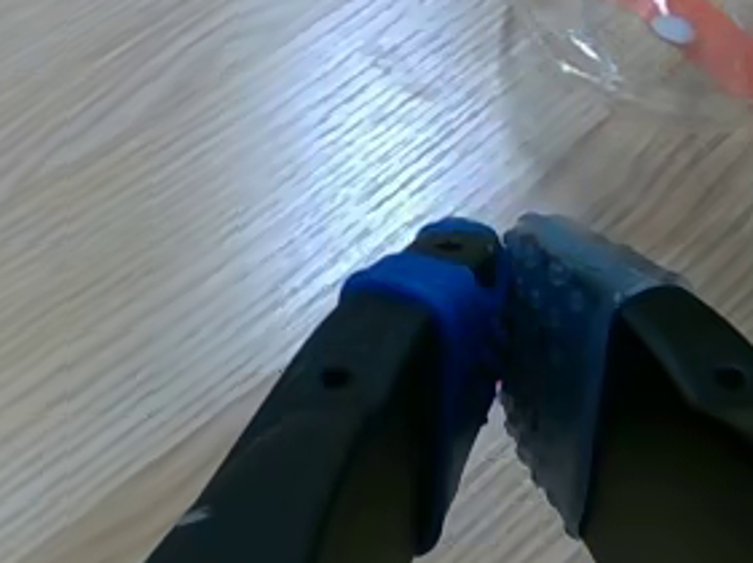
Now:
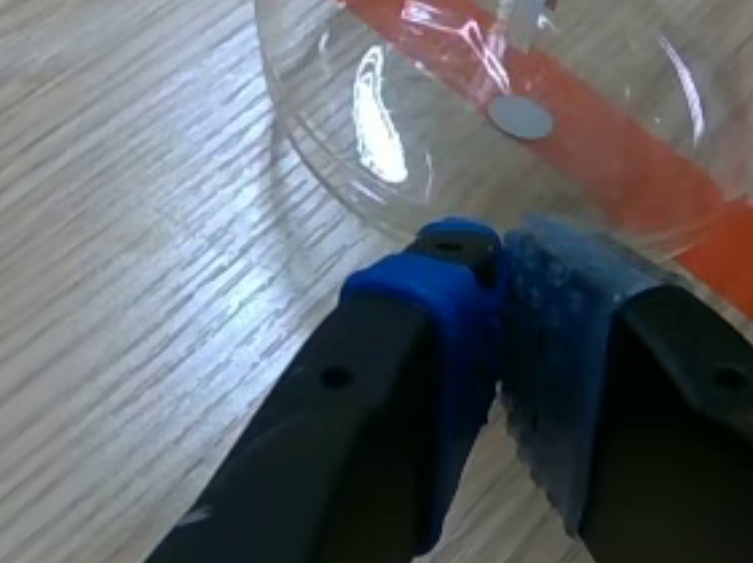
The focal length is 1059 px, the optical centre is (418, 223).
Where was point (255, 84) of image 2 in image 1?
out of view
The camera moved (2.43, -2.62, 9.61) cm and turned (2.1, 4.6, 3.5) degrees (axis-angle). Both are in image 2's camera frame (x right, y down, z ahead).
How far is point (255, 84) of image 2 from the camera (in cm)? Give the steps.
In image 1: out of view, so can't triangulate
Depth by eye ≈ 19.8 cm
